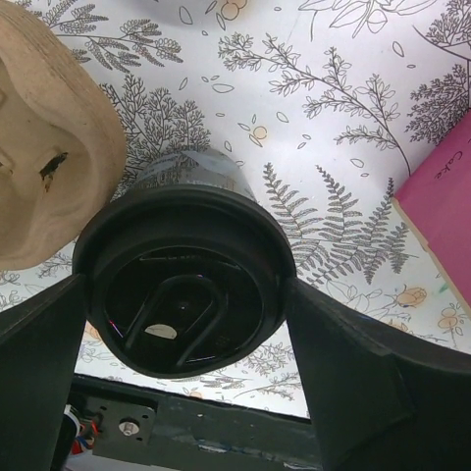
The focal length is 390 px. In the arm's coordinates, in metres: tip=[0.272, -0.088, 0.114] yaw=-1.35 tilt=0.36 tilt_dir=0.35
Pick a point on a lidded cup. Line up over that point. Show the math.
Lidded cup: pixel (177, 246)
Where the gripper would land: (185, 285)
Error right in the picture ≈ -0.002 m
Error up in the picture ≈ 0.023 m
Picture right, in the arm's axes = (cos(yaw), sin(yaw)) = (cos(-1.35), sin(-1.35)) = (0.219, -0.976)
Picture up, in the arm's axes = (-sin(yaw), cos(yaw)) = (0.976, 0.219)
Move = error right × picture right + error up × picture up = -0.002 × (0.219, -0.976) + 0.023 × (0.976, 0.219) = (0.022, 0.007) m
New position = tip + move = (0.272, -0.088) + (0.022, 0.007) = (0.294, -0.081) m
Distance to move = √(0.022² + 0.007²) = 0.023 m
Lined up to begin with (within 0.02 m)? 0.023 ≥ 0.02, so no
